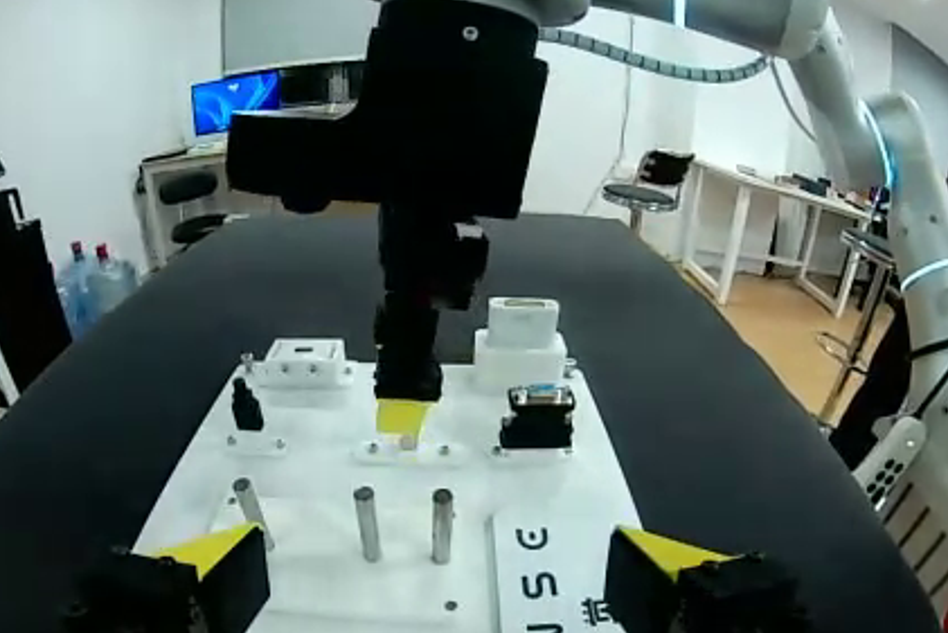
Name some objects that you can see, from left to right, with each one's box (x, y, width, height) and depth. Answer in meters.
1. black stool: [158, 169, 69, 79]; 1.984 m
2. computer monitor: [191, 70, 90, 67]; 2.504 m
3. white plastic block: [254, 338, 97, 52]; 0.308 m
4. silver metal peg: [354, 487, 29, 76]; 0.173 m
5. silver metal peg: [432, 489, 21, 76]; 0.172 m
6. white plastic block: [475, 329, 92, 65]; 0.307 m
7. white plastic block: [486, 297, 75, 52]; 0.298 m

